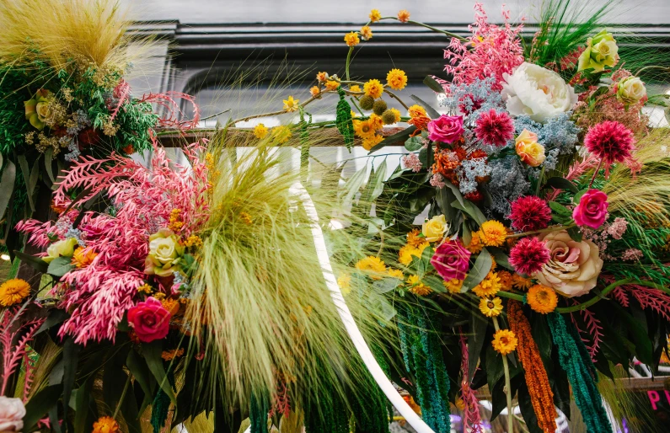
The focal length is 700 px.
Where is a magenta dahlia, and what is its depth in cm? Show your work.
Pixel: (610, 141)
Edge pixels: (586, 136), (635, 147)
Size in the image = √((635 − 586)² + (147 − 136)²) = 50 px
Physical size ≈ 8.0 cm
Distance from the camera = focal length × physical size ÷ size in the image = 700 × 8.0 ÷ 50 = 112.0 cm
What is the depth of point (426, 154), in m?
1.308
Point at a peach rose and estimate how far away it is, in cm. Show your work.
Pixel: (570, 264)
Edge pixels: (550, 232), (586, 292)
Size in the image = √((586 − 550)² + (292 − 232)²) = 70 px
Physical size ≈ 11.6 cm
Distance from the camera = focal length × physical size ÷ size in the image = 700 × 11.6 ÷ 70 = 116.0 cm
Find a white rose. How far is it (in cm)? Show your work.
Pixel: (537, 93)
Edge pixels: (502, 83), (576, 102)
Size in the image = √((576 − 502)² + (102 − 83)²) = 76 px
Physical size ≈ 14.0 cm
Distance from the camera = focal length × physical size ÷ size in the image = 700 × 14.0 ÷ 76 = 128.9 cm
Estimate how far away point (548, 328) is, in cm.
119.2
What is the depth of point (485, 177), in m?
1.247
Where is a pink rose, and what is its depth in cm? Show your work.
Pixel: (149, 320)
Edge pixels: (140, 302), (158, 339)
Size in the image = √((158 − 140)² + (339 − 302)²) = 41 px
Physical size ≈ 6.2 cm
Distance from the camera = focal length × physical size ÷ size in the image = 700 × 6.2 ÷ 41 = 105.9 cm
